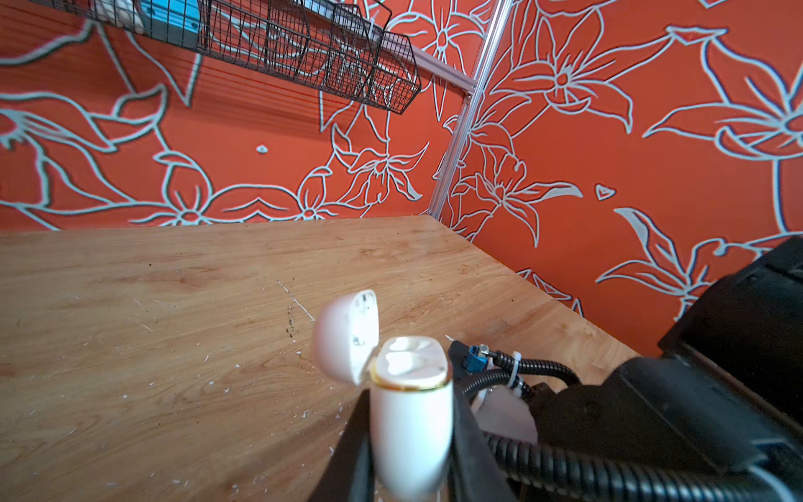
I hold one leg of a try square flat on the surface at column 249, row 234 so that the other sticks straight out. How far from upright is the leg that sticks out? ~0 deg
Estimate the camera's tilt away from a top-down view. ~64 deg
